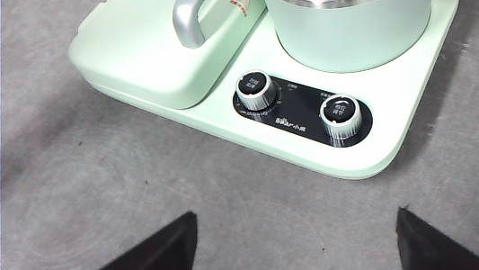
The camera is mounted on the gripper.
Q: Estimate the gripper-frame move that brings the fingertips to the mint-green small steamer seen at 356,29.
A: You'd move 5 cm right, 3 cm up and 23 cm forward.
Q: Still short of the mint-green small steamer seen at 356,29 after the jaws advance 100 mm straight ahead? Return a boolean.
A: True
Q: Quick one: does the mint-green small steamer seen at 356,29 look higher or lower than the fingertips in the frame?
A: In the frame, the mint-green small steamer seen at 356,29 appears higher than the fingertips.
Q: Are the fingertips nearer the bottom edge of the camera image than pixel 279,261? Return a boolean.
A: False.
